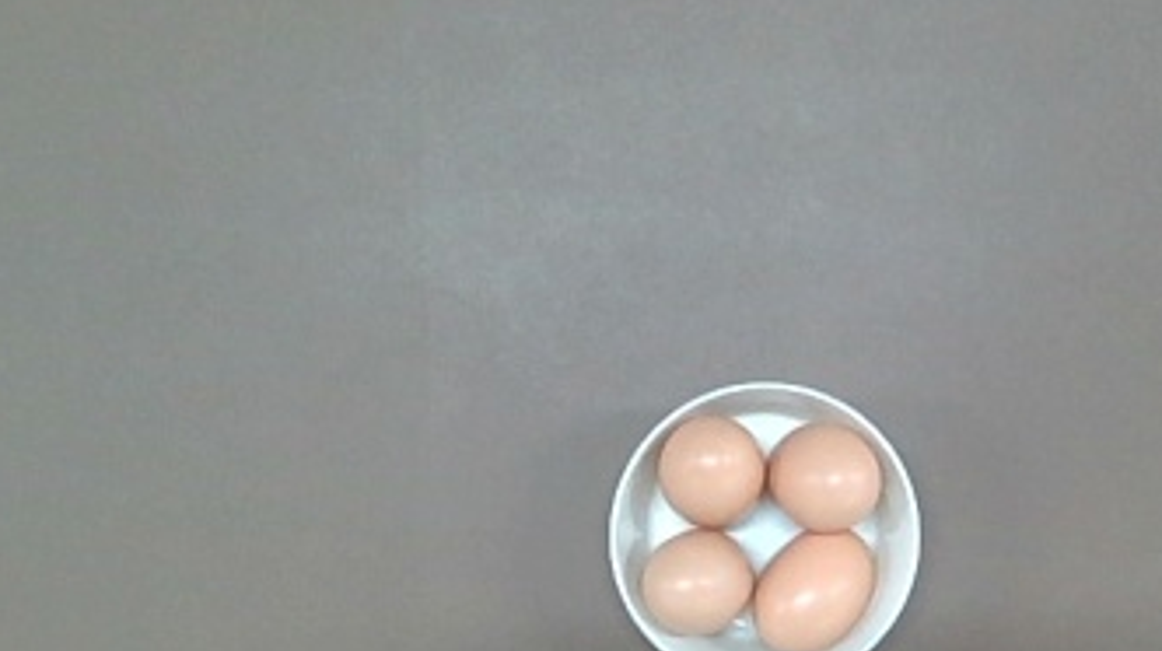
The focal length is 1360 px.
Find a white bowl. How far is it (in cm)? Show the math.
Position in the image: (764, 404)
Opposite edges: (610, 535), (918, 535)
Size in pixels = 918 - 610 = 308 px
Real size ≈ 12.1 cm
Depth = focal length × real size / size in pixels = 1360 × 12.1 / 308 = 53.4 cm
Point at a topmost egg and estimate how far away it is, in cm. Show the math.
Position in the image: (827, 481)
Opposite edges: (771, 477), (880, 477)
Size in pixels = 880 - 771 = 109 px
Real size ≈ 4.2 cm
Depth = focal length × real size / size in pixels = 1360 × 4.2 / 109 = 52.4 cm
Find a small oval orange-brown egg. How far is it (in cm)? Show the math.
Position in the image: (813, 593)
Opposite edges: (757, 593), (869, 593)
Size in pixels = 869 - 757 = 112 px
Real size ≈ 4.4 cm
Depth = focal length × real size / size in pixels = 1360 × 4.4 / 112 = 53.4 cm
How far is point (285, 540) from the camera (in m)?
0.568
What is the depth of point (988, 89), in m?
0.555
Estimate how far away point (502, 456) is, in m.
0.566
